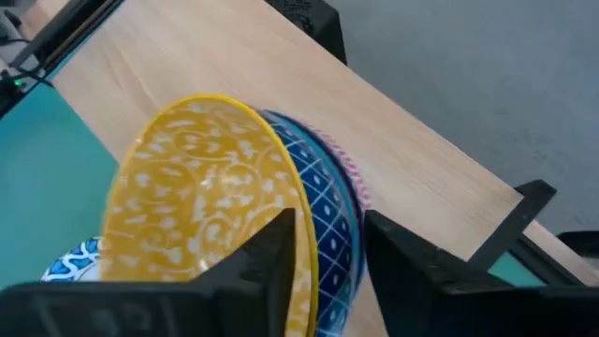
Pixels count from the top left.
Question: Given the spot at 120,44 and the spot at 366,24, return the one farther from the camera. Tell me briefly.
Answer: The spot at 366,24.

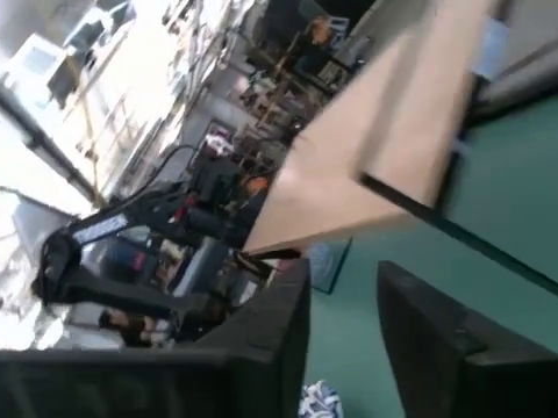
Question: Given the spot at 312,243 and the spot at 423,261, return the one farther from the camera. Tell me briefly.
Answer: The spot at 423,261.

